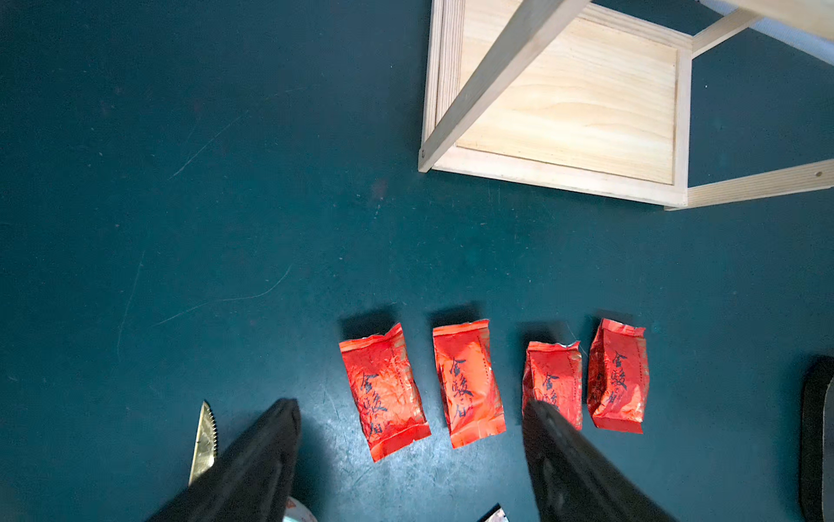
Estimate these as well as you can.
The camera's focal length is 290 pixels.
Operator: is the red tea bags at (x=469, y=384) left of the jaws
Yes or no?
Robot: no
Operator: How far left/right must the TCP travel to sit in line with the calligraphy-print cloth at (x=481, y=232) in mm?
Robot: I can't spot any calligraphy-print cloth.
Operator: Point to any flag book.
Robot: I don't see the flag book anywhere in the frame.
